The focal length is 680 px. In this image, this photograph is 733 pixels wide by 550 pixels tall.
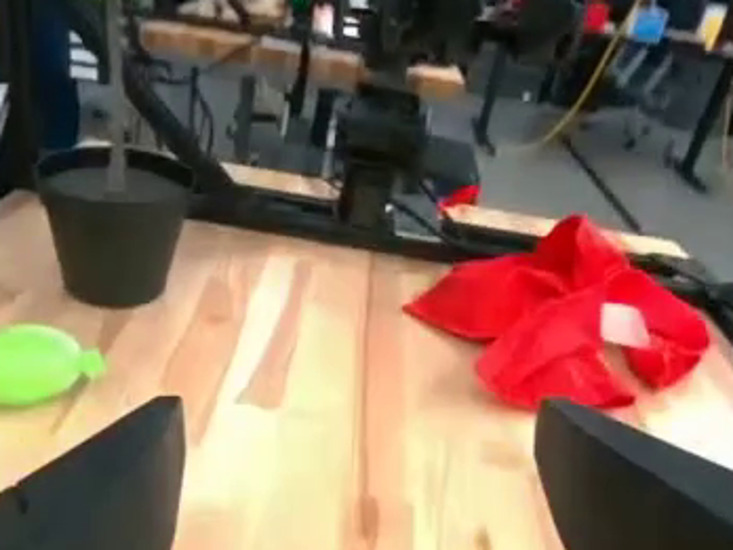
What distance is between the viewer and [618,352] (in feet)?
2.002

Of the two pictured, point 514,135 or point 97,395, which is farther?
point 514,135

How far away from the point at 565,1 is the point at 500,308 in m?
0.241

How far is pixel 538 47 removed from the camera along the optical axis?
478mm

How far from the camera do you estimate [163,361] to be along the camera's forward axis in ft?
1.572

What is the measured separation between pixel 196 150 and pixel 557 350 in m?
0.379

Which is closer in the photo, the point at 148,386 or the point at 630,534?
the point at 630,534

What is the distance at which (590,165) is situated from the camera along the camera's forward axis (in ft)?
14.256

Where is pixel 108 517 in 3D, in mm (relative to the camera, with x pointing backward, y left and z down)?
(-69, 27, 25)

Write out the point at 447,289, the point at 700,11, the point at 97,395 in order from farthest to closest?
the point at 700,11 → the point at 447,289 → the point at 97,395

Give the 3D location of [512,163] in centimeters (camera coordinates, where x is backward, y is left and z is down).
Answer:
(-398.0, -81.3, -62.3)

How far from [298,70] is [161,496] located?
1.680m

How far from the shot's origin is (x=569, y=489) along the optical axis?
0.331 ft

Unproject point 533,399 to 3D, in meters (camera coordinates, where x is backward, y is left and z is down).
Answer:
(-0.513, -0.122, 0.092)

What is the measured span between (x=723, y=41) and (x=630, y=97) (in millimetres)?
597

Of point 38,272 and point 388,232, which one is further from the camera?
point 388,232

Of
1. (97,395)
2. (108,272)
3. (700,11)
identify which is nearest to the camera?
(97,395)

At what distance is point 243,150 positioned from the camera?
279.8 cm

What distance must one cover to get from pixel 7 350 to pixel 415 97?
433 millimetres

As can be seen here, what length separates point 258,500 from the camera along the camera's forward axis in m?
0.381

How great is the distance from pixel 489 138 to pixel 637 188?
0.901m

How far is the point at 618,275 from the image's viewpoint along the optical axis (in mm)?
633

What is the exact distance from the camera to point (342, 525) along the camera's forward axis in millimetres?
378
